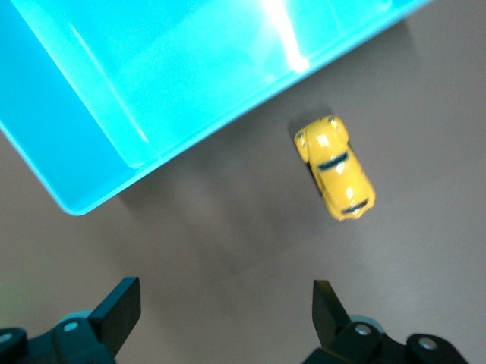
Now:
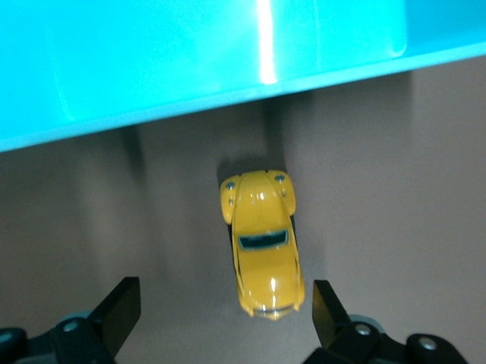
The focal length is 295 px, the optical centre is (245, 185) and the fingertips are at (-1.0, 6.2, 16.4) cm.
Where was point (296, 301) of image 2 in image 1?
[369, 197]
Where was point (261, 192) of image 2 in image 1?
[322, 133]
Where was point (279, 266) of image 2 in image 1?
[349, 174]
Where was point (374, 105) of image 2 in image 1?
[383, 47]
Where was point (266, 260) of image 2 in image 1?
[339, 174]
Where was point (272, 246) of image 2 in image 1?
[340, 164]
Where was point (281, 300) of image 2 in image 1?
[358, 199]
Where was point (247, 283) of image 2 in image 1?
[331, 194]
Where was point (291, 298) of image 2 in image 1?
[365, 195]
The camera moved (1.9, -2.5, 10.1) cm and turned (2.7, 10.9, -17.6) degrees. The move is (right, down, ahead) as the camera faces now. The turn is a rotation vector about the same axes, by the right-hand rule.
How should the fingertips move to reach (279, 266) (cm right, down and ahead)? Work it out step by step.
In image 1: (349, 174)
Lens distortion: small
Without the rotation = (349, 174) rotated by (-2.7, -10.9, 17.6) degrees = (287, 210)
Parallax in y = 210 - 266 = -56 px
Pixels from centre = 210 - 185 = 25 px
Depth = (focal length * move down - pixels from centre * move ahead) / parallax = (295 * (-2.5) - 25 * 10.1) / (-56) = (-737.5 - 252.5) / (-56) = -990 / (-56) = 17.7 cm
Right of the camera = (x - centre x) * depth / focal length = (279 - 245) * 17.7 / 295 = 2.0 cm
Down from the camera = (y - centre y) * depth / focal length = (266 - 185) * 17.7 / 295 = 4.9 cm
From the fingertips = (right, down, depth) - fingertips = (2.0, 4.9, 17.7) - (-1.0, 6.2, 16.4) = (3.0, -1.3, 1.3) cm
Between the fingers? maybe
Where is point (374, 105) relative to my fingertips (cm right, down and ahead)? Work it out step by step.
In image 1: (383, 47)
Lens distortion: small
Without the rotation = (383, 47) rotated by (-2.7, -10.9, 17.6) degrees = (348, 108)
Parallax in x = 348 - 374 = -26 px
Pixels from centre = 348 - 245 = 103 px
Depth = (focal length * move right - pixels from centre * move ahead) / parallax = (295 * 1.9 - 103 * 10.1) / (-26) = (560.5 - 1040.3) / (-26) = -479.8 / (-26) = 18.5 cm
Right of the camera = (x - centre x) * depth / focal length = (374 - 245) * 18.5 / 295 = 8.1 cm
Down from the camera = (y - centre y) * depth / focal length = (105 - 185) * 18.5 / 295 = -5.0 cm
From the fingertips = (right, down, depth) - fingertips = (8.1, -5.0, 18.5) - (-1.0, 6.2, 16.4) = (9.1, -11.2, 2.1) cm
Between the fingers? no
